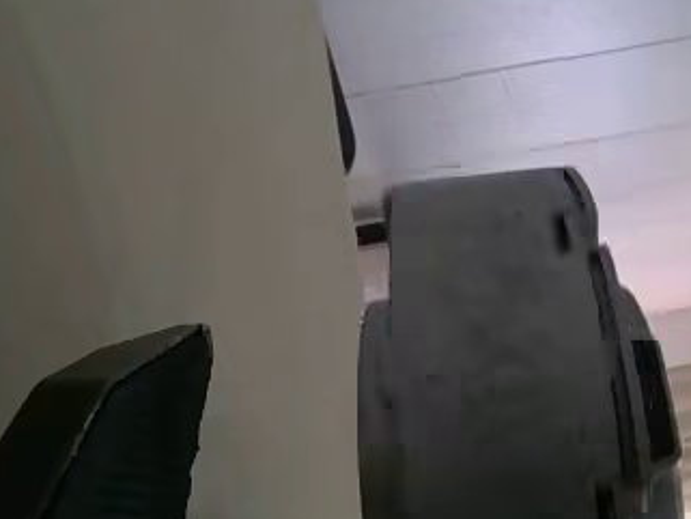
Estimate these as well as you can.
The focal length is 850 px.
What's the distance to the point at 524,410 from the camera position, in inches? 3.6 inches.
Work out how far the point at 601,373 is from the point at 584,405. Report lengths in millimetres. 4 millimetres.
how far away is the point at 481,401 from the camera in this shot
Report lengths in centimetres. 9.3 centimetres.
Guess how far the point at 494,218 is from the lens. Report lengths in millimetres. 107 millimetres.
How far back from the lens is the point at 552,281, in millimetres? 98 millimetres.
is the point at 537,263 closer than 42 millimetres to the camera Nope.
